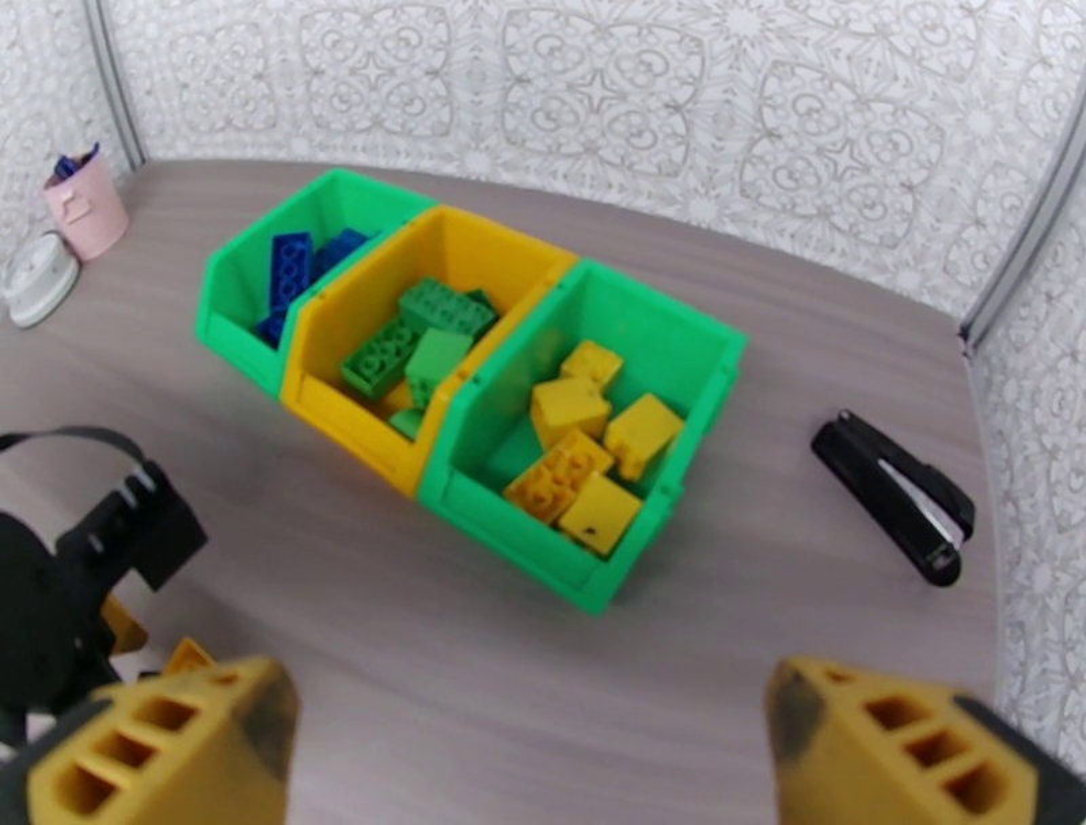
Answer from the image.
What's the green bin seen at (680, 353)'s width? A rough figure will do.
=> Approximately 5 inches
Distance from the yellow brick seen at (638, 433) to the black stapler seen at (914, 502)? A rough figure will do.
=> Approximately 8 inches
